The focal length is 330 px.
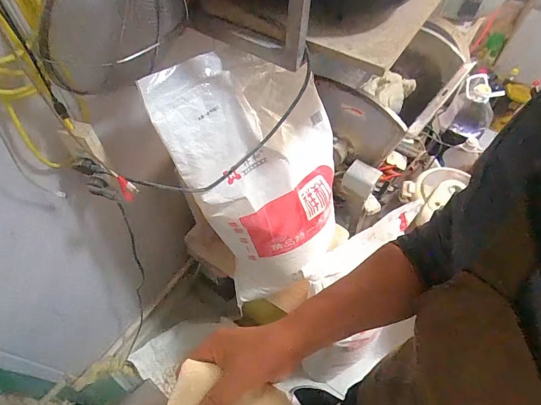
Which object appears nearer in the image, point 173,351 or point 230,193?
point 230,193

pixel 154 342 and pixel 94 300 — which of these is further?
pixel 154 342

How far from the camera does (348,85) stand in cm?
102.0

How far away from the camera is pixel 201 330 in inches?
50.57

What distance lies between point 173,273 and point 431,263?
34.27 inches

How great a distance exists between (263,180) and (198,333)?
32.85 inches

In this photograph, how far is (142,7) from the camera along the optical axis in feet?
1.549

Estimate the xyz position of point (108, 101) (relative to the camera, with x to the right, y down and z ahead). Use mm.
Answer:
(-318, -199, 640)

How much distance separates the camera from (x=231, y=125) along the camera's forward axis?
65.5 centimetres

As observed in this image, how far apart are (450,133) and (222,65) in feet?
5.045

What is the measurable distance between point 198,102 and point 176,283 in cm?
73.7

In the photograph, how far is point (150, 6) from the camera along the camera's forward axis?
473mm

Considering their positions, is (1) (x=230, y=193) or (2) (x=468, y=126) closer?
(1) (x=230, y=193)

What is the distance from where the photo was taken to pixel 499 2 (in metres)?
1.612

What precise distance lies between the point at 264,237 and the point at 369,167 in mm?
533

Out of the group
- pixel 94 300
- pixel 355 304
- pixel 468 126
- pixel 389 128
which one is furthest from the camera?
pixel 468 126

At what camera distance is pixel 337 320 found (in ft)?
1.292

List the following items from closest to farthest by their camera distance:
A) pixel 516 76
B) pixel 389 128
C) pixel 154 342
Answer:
pixel 389 128 → pixel 154 342 → pixel 516 76

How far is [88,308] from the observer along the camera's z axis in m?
1.005

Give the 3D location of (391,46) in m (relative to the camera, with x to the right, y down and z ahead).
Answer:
(0.213, -0.277, 0.600)

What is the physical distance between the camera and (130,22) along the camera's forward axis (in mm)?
505

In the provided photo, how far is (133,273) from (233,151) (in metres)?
0.573

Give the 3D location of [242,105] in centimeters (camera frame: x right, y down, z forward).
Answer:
(-5.7, -19.8, 67.8)
